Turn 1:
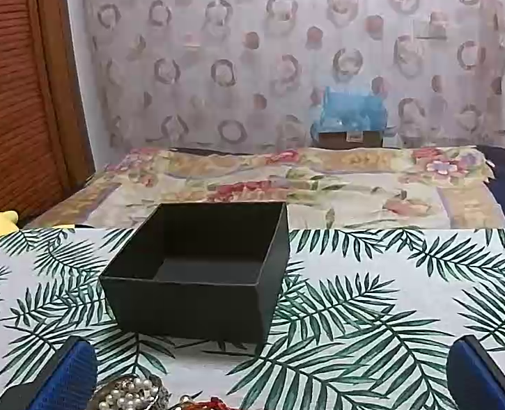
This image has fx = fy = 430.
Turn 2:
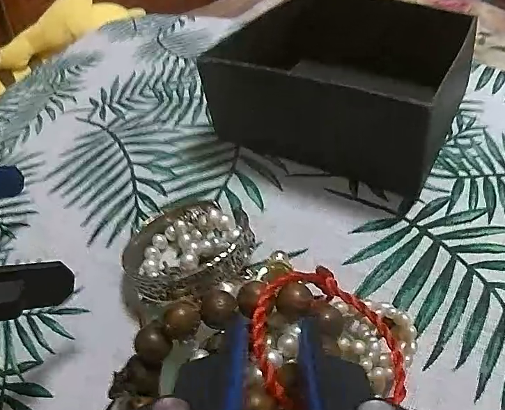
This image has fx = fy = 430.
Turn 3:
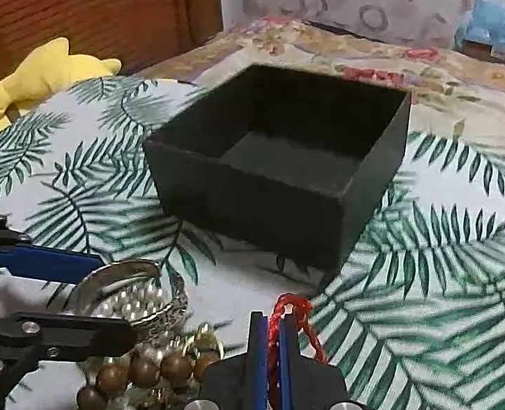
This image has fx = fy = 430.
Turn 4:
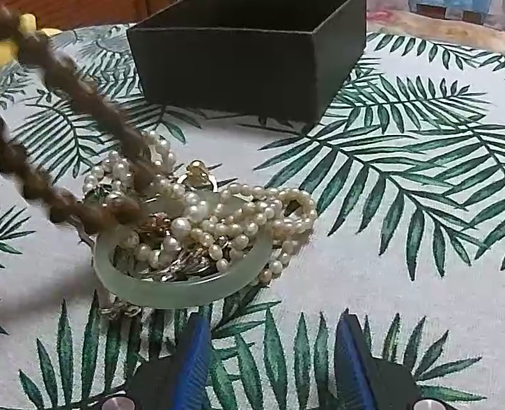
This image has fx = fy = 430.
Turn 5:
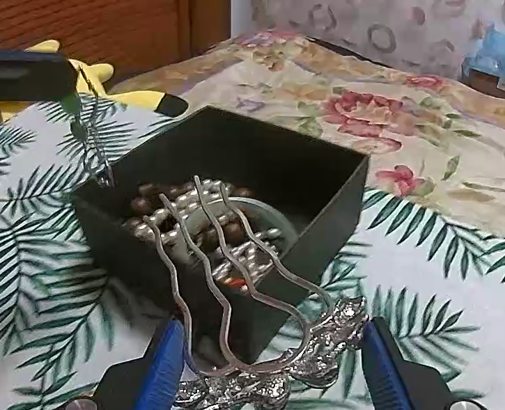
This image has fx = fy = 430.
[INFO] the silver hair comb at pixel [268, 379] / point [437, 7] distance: 203 cm
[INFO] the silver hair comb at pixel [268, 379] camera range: 12 cm
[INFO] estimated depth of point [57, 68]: 15 cm
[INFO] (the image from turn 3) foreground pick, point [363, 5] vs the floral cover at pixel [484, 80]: the floral cover at pixel [484, 80]
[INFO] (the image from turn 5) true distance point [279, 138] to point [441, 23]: 185 cm
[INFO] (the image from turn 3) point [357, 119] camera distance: 30 cm
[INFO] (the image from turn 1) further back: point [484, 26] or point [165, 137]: point [165, 137]
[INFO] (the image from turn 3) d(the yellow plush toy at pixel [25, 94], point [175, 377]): 70 cm
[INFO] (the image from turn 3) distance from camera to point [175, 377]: 16 cm
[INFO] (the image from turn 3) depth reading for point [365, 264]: 23 cm
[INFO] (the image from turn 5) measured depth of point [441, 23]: 172 cm
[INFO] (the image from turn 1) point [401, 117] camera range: 206 cm
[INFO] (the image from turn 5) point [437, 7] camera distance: 169 cm
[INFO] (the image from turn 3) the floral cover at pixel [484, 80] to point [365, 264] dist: 114 cm
